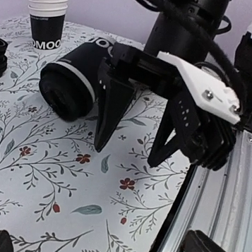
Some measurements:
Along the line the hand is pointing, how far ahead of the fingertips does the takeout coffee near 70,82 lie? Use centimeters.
The takeout coffee near 70,82: 23.4 cm.
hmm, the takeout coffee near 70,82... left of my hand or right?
Should be left.
